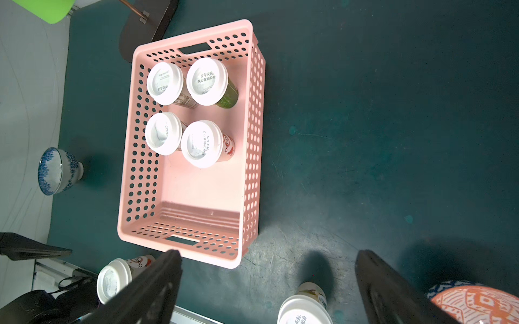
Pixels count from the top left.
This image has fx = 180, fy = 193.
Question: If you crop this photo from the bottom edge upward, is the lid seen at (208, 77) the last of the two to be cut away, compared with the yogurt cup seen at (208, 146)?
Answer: Yes.

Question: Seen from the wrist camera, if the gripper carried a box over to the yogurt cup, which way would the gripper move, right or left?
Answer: Left.

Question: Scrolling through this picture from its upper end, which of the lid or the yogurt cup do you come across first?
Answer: The lid.

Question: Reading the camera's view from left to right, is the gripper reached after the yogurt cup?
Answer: Yes.

